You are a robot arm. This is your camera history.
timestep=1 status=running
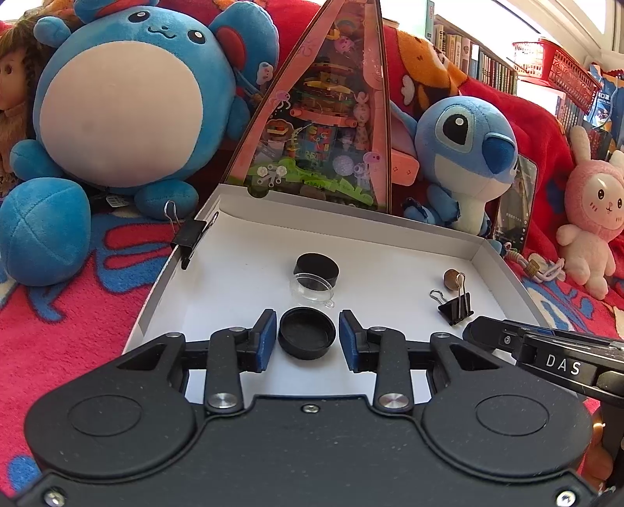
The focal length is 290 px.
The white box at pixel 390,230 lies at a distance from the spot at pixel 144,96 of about 256 millimetres.
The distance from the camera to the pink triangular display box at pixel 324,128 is 263 millimetres.
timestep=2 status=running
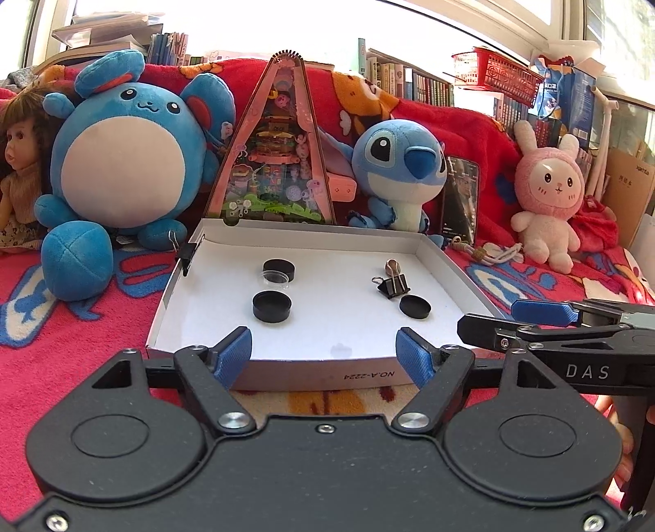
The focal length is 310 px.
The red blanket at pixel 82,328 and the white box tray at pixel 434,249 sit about 409 millimetres from each other.
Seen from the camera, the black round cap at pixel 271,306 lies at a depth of 262 millimetres.
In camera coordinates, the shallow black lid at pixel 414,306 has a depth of 310 millimetres.
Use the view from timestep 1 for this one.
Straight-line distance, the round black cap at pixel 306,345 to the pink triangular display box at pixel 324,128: 198 millimetres.
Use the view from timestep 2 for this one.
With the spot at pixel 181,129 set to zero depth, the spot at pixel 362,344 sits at -47 millimetres.
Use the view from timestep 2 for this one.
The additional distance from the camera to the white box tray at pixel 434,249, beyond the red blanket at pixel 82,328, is 198 millimetres.
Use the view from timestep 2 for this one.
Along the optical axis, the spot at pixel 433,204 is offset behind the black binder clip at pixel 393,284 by 190 millimetres.
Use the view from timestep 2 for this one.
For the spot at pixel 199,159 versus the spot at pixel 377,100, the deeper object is the spot at pixel 377,100.
